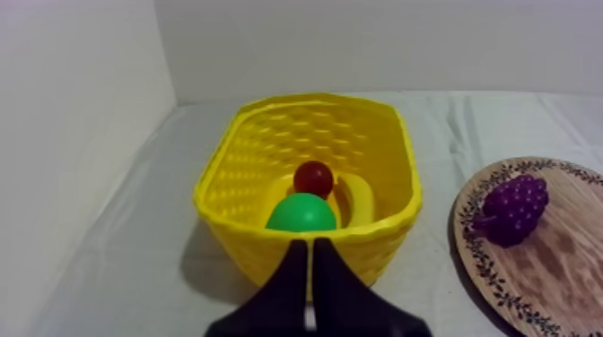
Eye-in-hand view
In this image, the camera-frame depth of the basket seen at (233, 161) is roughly 36.8 centimetres.
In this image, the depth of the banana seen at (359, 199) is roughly 38.7 centimetres.
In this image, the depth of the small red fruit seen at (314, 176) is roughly 39.6 centimetres.
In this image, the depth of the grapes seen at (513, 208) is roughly 30.5 centimetres.
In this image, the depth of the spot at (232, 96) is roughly 70.3 centimetres.
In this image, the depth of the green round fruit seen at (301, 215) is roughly 29.5 centimetres.
